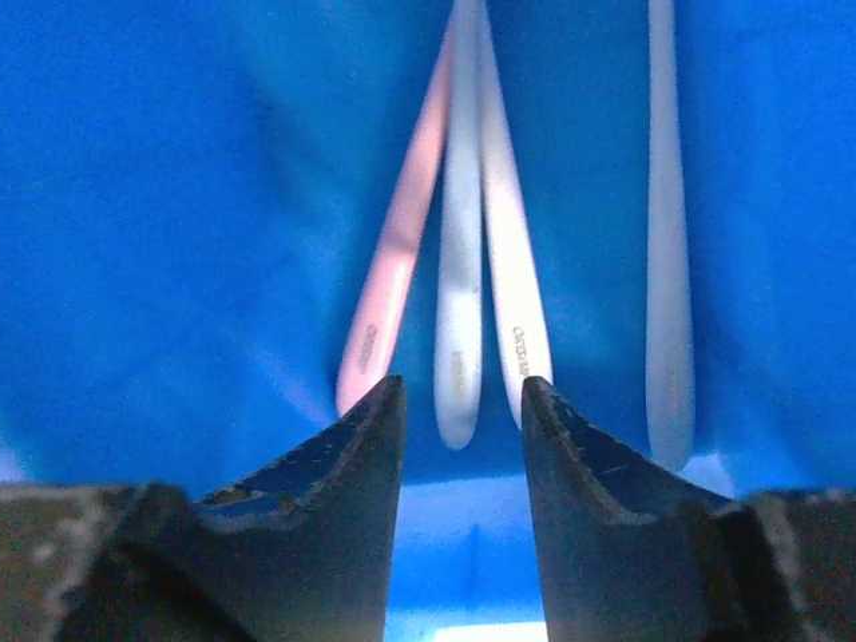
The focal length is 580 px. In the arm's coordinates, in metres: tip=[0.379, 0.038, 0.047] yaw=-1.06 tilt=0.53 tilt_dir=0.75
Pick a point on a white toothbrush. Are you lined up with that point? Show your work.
White toothbrush: at (520, 324)
Spot straight below the gripper: (479, 335)
Error right in the image ≈ 0.013 m
Error up in the image ≈ 0.005 m
Image right, in the arm's axes = (cos(yaw), sin(yaw)) = (cos(-1.06), sin(-1.06)) = (0.489, -0.872)
Image up, in the arm's axes = (-sin(yaw), cos(yaw)) = (0.872, 0.489)
Move = error right · image right + error up · image up = 0.013 · (0.489, -0.872) + 0.005 · (0.872, 0.489) = (0.011, -0.009) m
Target = tip + move = (0.379, 0.038) + (0.011, -0.009) = (0.390, 0.029) m
Length of the move = √(0.011² + (-0.009)²) = 0.014 m
Lined up (within 0.02 m)? 0.014 < 0.02, so yes
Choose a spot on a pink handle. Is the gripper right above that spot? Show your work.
Pink handle: at (371, 341)
Spot straight below the gripper: (479, 335)
Error right in the image ≈ -0.036 m
Error up in the image ≈ -0.004 m
Image right, in the arm's axes = (cos(yaw), sin(yaw)) = (cos(-1.06), sin(-1.06)) = (0.489, -0.872)
Image up, in the arm's axes = (-sin(yaw), cos(yaw)) = (0.872, 0.489)
Move = error right · image right + error up · image up = -0.036 · (0.489, -0.872) + (-0.004) · (0.872, 0.489) = (-0.021, 0.029) m
Target = tip + move = (0.379, 0.038) + (-0.021, 0.029) = (0.358, 0.067) m
Length of the move = √((-0.021)² + 0.029²) = 0.036 m
Lined up (within 0.02 m)? 0.036 ≥ 0.02, so no
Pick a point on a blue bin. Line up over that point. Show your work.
Blue bin: at (150, 143)
Spot straight below the gripper: (479, 335)
Error right in the image ≈ -0.068 m
Error up in the image ≈ 0.061 m
Image right, in the arm's axes = (cos(yaw), sin(yaw)) = (cos(-1.06), sin(-1.06)) = (0.489, -0.872)
Image up, in the arm's axes = (-sin(yaw), cos(yaw)) = (0.872, 0.489)
Move = error right · image right + error up · image up = -0.068 · (0.489, -0.872) + 0.061 · (0.872, 0.489) = (0.020, 0.089) m
Target = tip + move = (0.379, 0.038) + (0.020, 0.089) = (0.399, 0.127) m
Length of the move = √(0.020² + 0.089²) = 0.091 m
Lined up already (within 0.02 m)? 0.091 ≥ 0.02, so no
